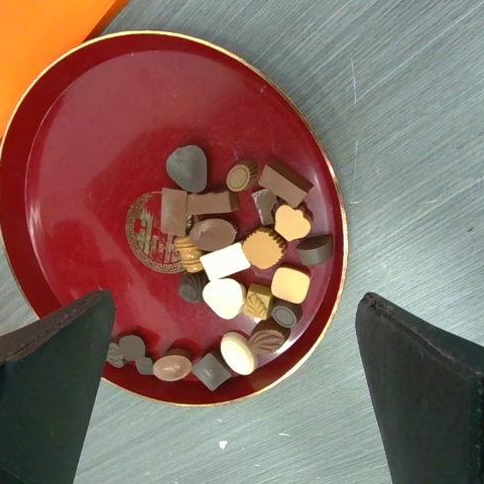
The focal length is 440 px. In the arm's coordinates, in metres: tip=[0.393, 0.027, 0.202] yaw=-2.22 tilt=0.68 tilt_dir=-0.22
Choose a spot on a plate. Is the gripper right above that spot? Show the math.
Plate: at (70, 131)
Going straight down, the gripper lands at: (315, 210)
Error right in the picture: about -0.207 m
Error up in the picture: about 0.055 m
Picture right, in the arm's axes = (cos(yaw), sin(yaw)) = (cos(-2.22), sin(-2.22)) = (-0.605, -0.797)
Picture up, in the arm's axes = (-sin(yaw), cos(yaw)) = (0.797, -0.605)
Move = error right * picture right + error up * picture up = -0.207 * (-0.605, -0.797) + 0.055 * (0.797, -0.605) = (0.169, 0.132) m
Goal = tip + move = (0.393, 0.027) + (0.169, 0.132) = (0.562, 0.159) m
Distance to move = sqrt(0.169^2 + 0.132^2) = 0.214 m
Lined up (within 0.02 m)? 0.214 >= 0.02, so no
